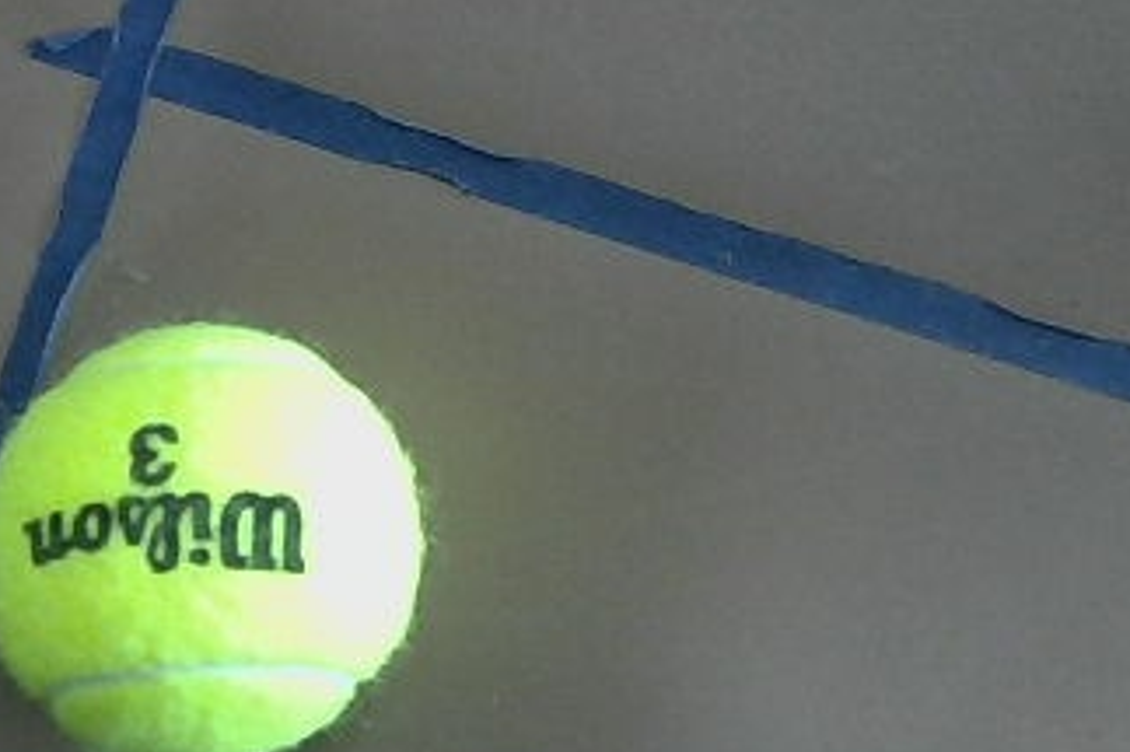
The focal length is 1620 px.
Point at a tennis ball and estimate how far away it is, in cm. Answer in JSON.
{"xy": [194, 543], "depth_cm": 23.0}
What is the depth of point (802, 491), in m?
0.291
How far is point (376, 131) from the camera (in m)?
0.295
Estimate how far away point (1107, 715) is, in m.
0.288
